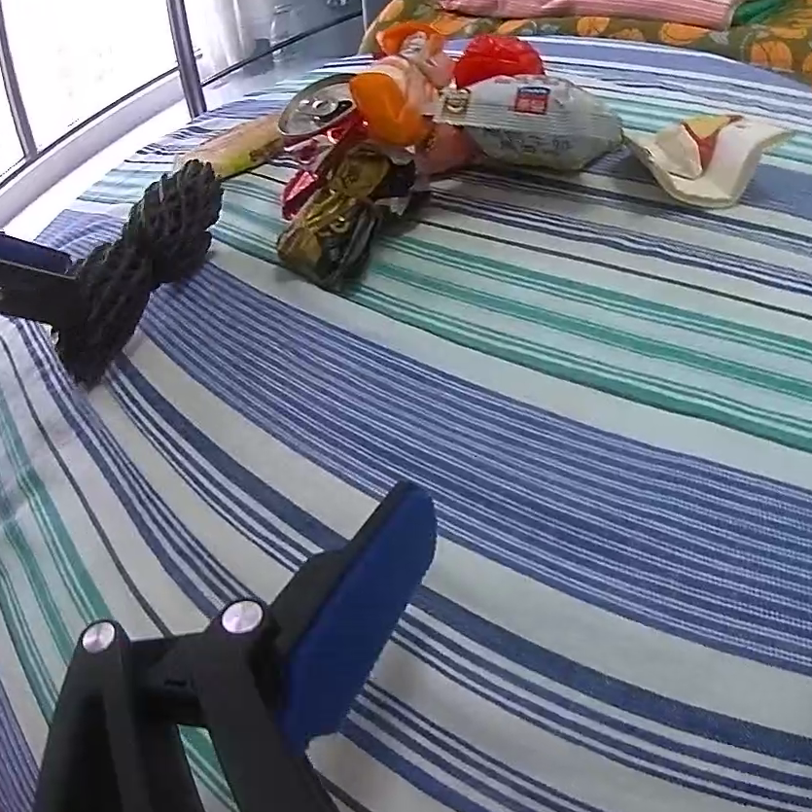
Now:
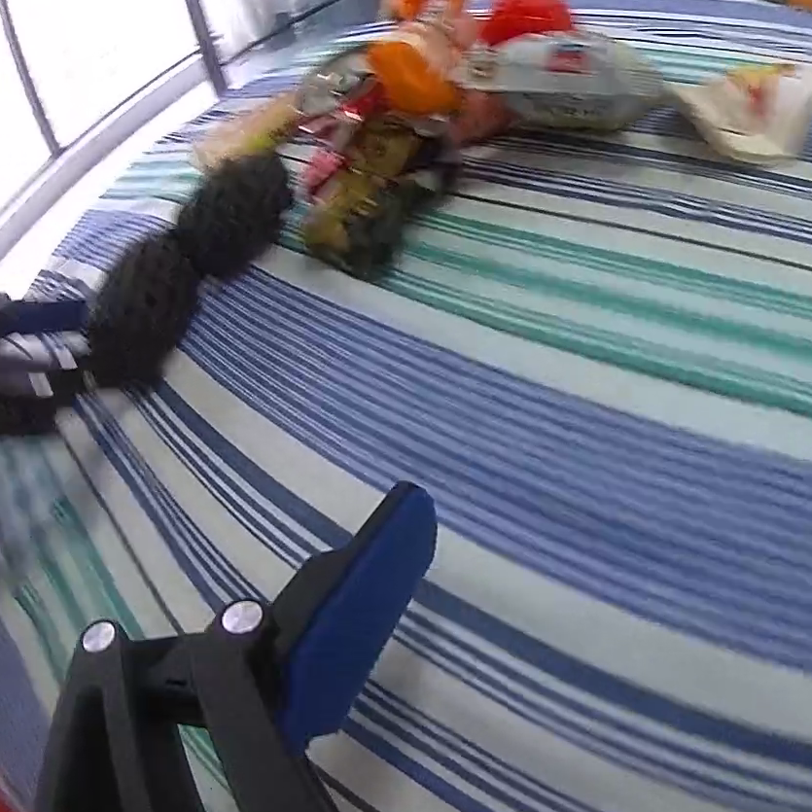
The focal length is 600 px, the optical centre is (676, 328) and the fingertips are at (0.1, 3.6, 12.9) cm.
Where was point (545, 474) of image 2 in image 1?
[517, 480]
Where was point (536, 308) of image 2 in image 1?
[495, 327]
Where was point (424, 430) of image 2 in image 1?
[398, 434]
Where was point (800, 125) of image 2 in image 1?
[744, 172]
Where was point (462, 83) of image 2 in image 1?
[435, 117]
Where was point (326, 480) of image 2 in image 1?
[307, 479]
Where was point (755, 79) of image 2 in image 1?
[707, 129]
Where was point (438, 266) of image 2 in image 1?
[403, 285]
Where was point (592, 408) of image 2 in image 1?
[554, 420]
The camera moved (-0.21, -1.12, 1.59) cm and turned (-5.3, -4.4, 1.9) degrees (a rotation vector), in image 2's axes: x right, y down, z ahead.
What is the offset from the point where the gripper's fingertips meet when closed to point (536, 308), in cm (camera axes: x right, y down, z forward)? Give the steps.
In image 1: (495, 327)
Lens distortion: small
With the camera's turn undone = (495, 327) rotated by (5.3, 4.4, -1.9) degrees = (543, 277)
Shift in y = 277 - 308 = -31 px
Pixels from centre = 277 - 328 = -51 px
Depth = (focal length × move down - pixels from centre × move ahead) / shift = (600 × (-1.12) - (-51) × 1.59) / (-31) = (-672 - (-81.09)) / (-31) = -590.91 / (-31) = 19.1 cm
Right of the camera = (x - centre x) × depth / focal length = (536 - 676) × 19.1 / 600 = -4.5 cm
Down from the camera = (y - centre y) × depth / focal length = (308 - 328) × 19.1 / 600 = -0.6 cm
Offset = (right, down, depth) - fingertips = (-4.5, -0.6, 19.1) - (0.1, 3.6, 12.9) = (-4.6, -4.2, 6.2) cm
Between the fingers? no
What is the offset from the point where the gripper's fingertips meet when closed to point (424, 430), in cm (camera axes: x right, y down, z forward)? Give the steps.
In image 1: (398, 434)
Lens distortion: noticeable, but triangulation still works here
With the camera's turn undone = (398, 434) rotated by (5.3, 4.4, -1.9) degrees = (458, 383)
Shift in y = 383 - 430 = -47 px
Pixels from centre = 383 - 328 = 55 px
Depth = (focal length × move down - pixels from centre × move ahead) / shift = (600 × (-1.12) - 55 × 1.59) / (-47) = (-672 - 87.45) / (-47) = -759.45 / (-47) = 16.2 cm
Right of the camera ≈ -7.4 cm
Down from the camera ≈ 3.0 cm
Offset = (right, down, depth) - fingertips = (-7.4, 3.0, 16.2) - (0.1, 3.6, 12.9) = (-7.5, -0.6, 3.3) cm
Between the fingers? no
